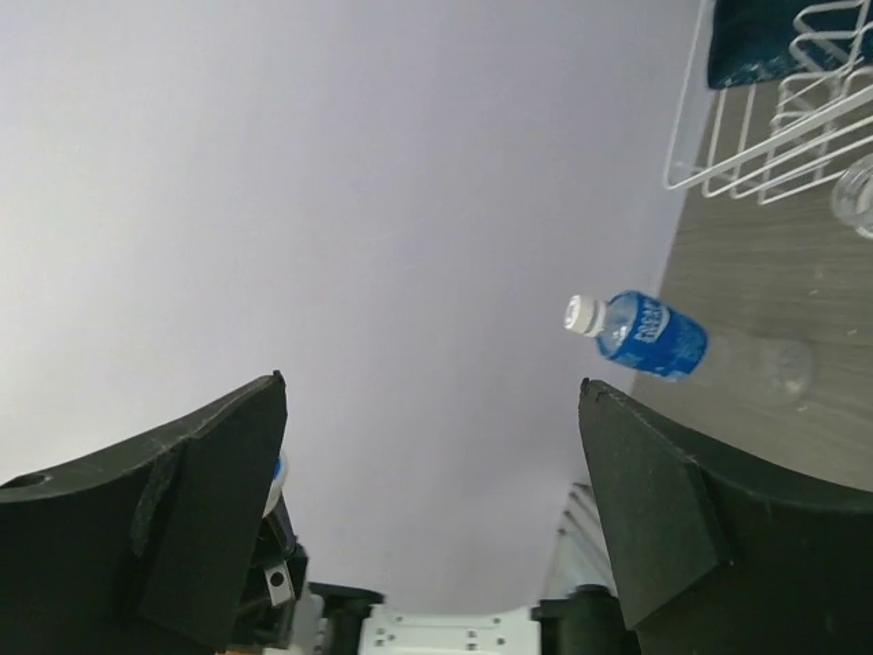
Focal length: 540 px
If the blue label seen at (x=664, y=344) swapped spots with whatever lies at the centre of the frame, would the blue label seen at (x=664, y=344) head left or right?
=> left
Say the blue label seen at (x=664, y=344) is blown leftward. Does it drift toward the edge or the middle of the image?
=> the middle
